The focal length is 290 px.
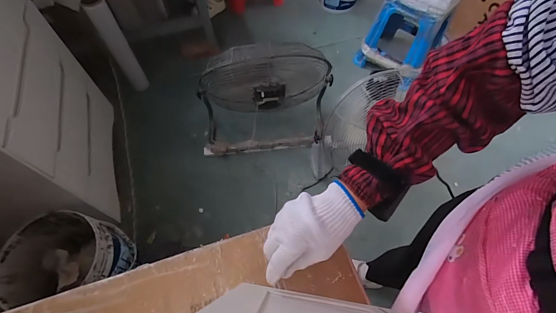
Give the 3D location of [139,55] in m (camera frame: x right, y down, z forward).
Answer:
(-0.730, -0.531, 1.499)

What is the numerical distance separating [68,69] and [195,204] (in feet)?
2.328

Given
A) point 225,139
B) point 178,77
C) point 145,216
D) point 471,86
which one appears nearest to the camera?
point 471,86

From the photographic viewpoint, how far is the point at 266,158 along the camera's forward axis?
1.388 metres

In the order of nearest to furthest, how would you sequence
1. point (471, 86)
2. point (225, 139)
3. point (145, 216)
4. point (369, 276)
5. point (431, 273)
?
point (471, 86), point (431, 273), point (369, 276), point (145, 216), point (225, 139)

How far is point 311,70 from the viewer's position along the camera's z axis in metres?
1.219

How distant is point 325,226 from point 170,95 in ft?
5.234

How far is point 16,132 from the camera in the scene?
725 millimetres

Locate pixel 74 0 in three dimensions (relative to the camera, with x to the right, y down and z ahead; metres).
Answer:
(-0.857, -0.655, 1.191)

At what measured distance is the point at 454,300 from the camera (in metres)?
0.391

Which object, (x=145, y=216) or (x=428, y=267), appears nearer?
(x=428, y=267)

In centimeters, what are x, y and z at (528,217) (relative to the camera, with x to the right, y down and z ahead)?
(29.1, 7.1, 33.8)

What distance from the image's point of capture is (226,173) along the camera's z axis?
1353mm

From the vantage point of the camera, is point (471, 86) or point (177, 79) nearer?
point (471, 86)

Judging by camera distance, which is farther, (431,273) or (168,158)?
(168,158)

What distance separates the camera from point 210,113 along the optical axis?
4.466 feet

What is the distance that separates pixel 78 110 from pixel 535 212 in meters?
1.306

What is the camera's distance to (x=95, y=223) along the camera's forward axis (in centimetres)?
85.4

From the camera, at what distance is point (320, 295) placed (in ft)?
1.377

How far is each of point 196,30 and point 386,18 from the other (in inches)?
39.82

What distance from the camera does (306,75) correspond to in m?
1.252

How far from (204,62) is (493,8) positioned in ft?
5.143

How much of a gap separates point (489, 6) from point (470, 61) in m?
1.654
